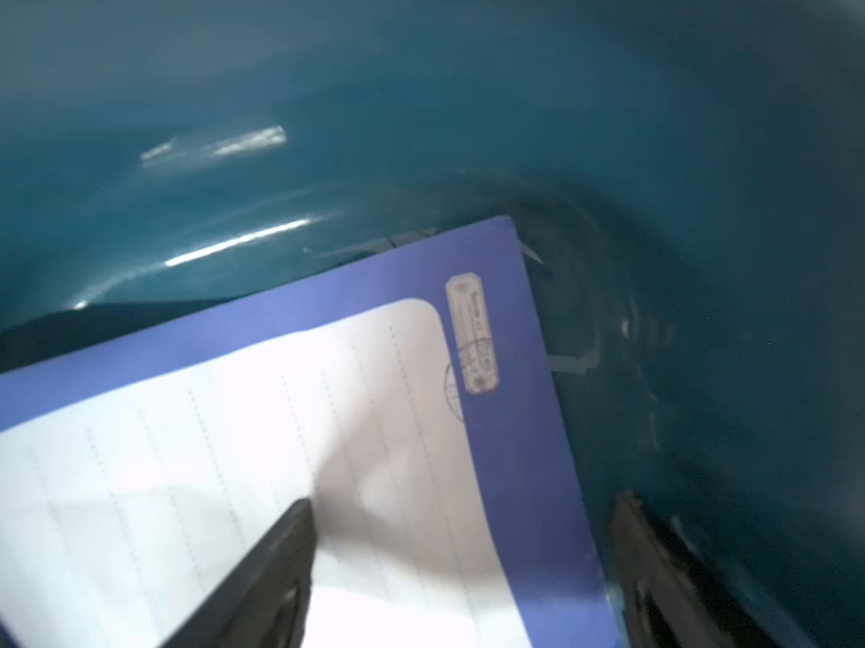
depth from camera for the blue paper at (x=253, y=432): 9.1 cm
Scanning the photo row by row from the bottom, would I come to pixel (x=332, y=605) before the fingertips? yes
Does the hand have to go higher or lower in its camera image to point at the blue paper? up
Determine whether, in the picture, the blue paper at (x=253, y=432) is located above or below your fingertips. above
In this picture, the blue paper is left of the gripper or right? left
